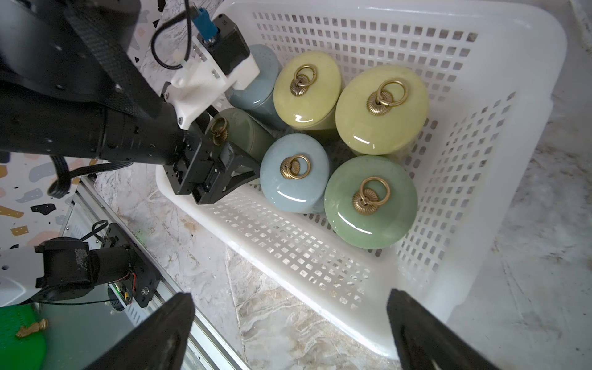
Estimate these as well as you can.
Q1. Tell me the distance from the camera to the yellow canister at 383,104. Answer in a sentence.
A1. Judging by eye, the yellow canister at 383,104 is 7.1 in from the camera.

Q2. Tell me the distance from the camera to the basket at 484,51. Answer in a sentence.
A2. Judging by eye, the basket at 484,51 is 6.9 in from the camera.

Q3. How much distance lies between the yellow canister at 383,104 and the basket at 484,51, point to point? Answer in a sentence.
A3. Measured in 3D, the distance from the yellow canister at 383,104 to the basket at 484,51 is 3.6 in.

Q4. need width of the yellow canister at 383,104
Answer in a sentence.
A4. To grasp the yellow canister at 383,104, the gripper must open about 3.0 in.

